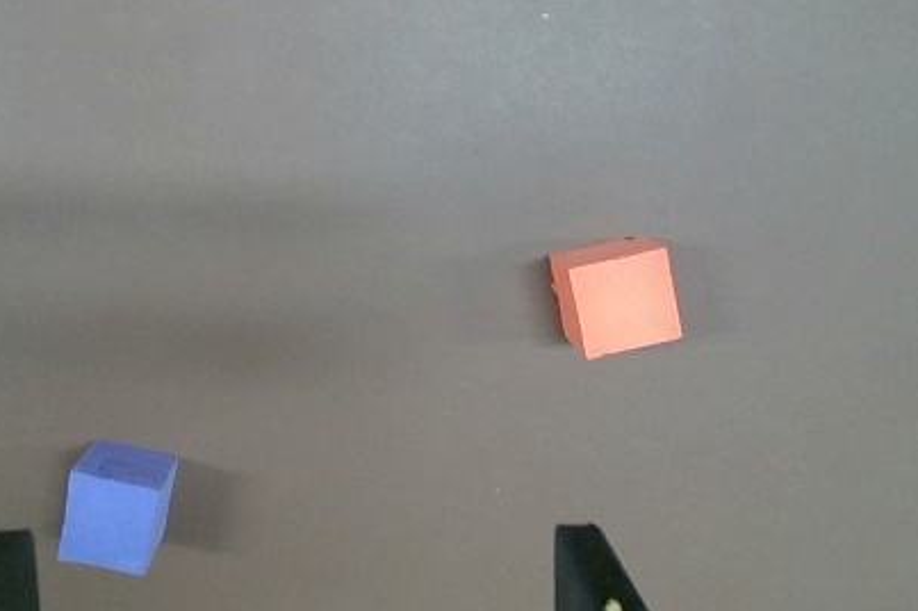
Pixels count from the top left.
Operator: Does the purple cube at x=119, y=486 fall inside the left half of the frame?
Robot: Yes.
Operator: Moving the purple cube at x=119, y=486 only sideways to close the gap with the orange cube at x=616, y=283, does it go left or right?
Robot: Right.
